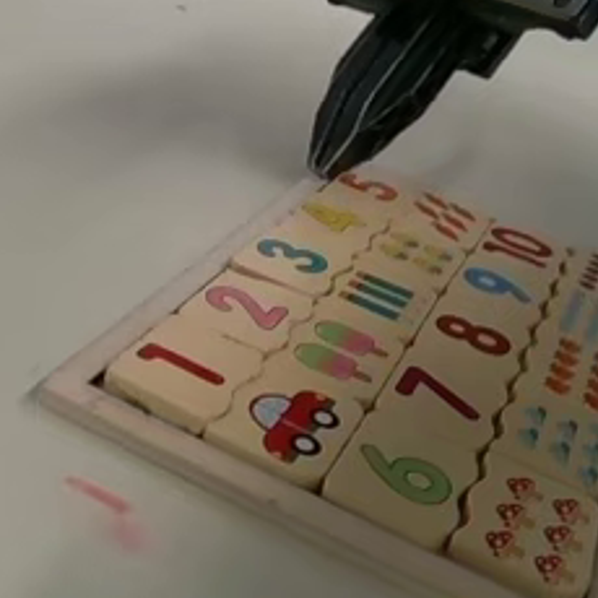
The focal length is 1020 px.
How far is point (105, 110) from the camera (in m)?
0.383
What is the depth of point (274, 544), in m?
0.199
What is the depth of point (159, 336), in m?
0.253
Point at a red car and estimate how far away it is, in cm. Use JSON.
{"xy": [292, 419], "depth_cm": 23.2}
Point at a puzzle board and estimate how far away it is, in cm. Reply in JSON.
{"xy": [391, 367], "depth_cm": 26.0}
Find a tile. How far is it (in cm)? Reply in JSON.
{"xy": [183, 370], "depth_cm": 24.2}
